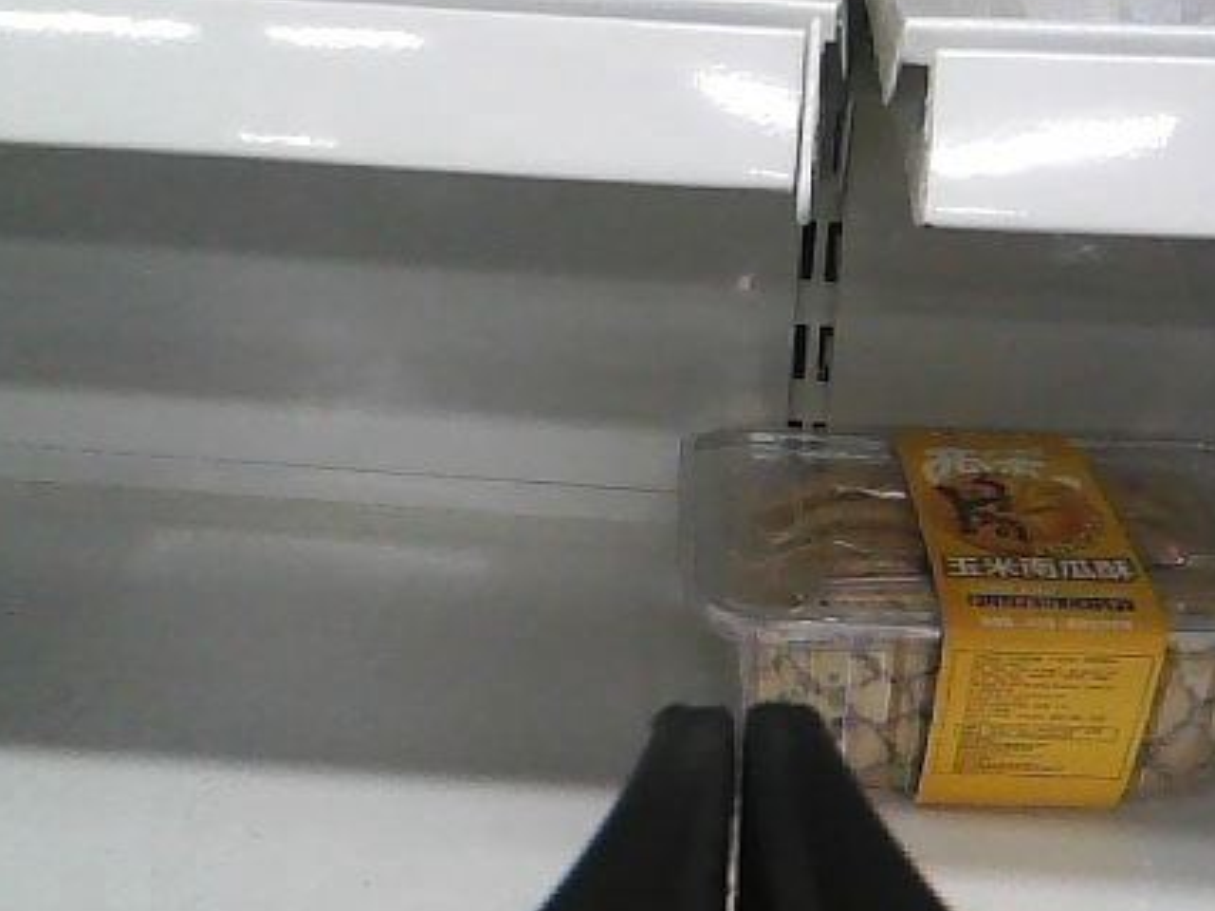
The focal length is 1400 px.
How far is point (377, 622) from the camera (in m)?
0.609
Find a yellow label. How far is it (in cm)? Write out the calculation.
Pixel: (1057, 622)
Endpoints: (944, 621), (1160, 609)
Size in pixels = sqrt((1160 - 944)^2 + (621 - 609)^2) = 216 px
Physical size: about 7.2 cm
Distance from the camera = focal length * physical size / size in pixels = 1400 * 7.2 / 216 = 46.7 cm
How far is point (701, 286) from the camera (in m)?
0.644
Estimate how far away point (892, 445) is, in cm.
57.5
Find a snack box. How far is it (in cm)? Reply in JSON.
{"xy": [803, 530], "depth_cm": 51.4}
